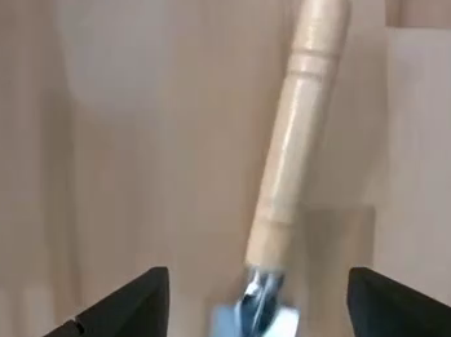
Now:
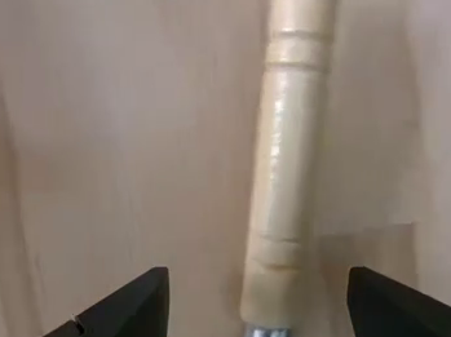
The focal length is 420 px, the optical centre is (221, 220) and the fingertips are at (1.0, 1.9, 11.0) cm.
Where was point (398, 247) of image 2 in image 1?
[363, 224]
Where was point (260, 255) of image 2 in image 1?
[266, 218]
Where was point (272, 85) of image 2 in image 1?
[290, 88]
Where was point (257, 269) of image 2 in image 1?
[263, 228]
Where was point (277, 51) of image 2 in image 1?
[297, 62]
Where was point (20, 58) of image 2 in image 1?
[83, 36]
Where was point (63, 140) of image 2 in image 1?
[114, 109]
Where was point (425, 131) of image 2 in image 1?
[391, 136]
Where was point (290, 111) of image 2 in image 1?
[301, 110]
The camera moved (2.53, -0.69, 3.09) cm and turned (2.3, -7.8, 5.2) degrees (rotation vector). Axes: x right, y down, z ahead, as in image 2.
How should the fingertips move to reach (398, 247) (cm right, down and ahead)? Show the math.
In image 1: (363, 224)
Lens distortion: small
Without the rotation = (363, 224) rotated by (-2.3, 7.8, -5.2) degrees = (431, 225)
Parallax in x = 431 − 398 = 33 px
Pixels from centre = 431 − 221 = 210 px
Depth = (focal length × move right − pixels from centre × move ahead) ÷ parallax = (420 × 2.53 − 210 × 3.09) ÷ 33 = (1062.6 − 648.9) ÷ 33 = 413.7 ÷ 33 = 12.5 cm
Right of the camera = (x − centre x) × depth ÷ focal length = (398 − 221) × 12.5 ÷ 420 = 5.3 cm
Down from the camera = (y − centre y) × depth ÷ focal length = (247 − 220) × 12.5 ÷ 420 = 0.8 cm
Offset = (right, down, depth) − fingertips = (5.3, 0.8, 12.5) − (1.0, 1.9, 11.0) = (4.3, -1.1, 1.5) cm
Between the fingers? no
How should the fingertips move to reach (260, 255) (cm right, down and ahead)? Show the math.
In image 1: (266, 218)
Lens distortion: small
Without the rotation = (266, 218) rotated by (-2.3, 7.8, -5.2) degrees = (325, 228)
Parallax in x = 325 − 260 = 65 px
Pixels from centre = 325 − 221 = 104 px
Depth = (focal length × move right − pixels from centre × move ahead) ÷ parallax = (420 × 2.53 − 104 × 3.09) ÷ 65 = (1062.6 − 321.36) ÷ 65 = 741.24 ÷ 65 = 11.4 cm
Right of the camera = (x − centre x) × depth ÷ focal length = (260 − 221) × 11.4 ÷ 420 = 1.1 cm
Down from the camera = (y − centre y) × depth ÷ focal length = (255 − 220) × 11.4 ÷ 420 = 0.9 cm
Offset = (right, down, depth) − fingertips = (1.1, 0.9, 11.4) − (1.0, 1.9, 11.0) = (0.1, -1.0, 0.4) cm
Between the fingers? maybe
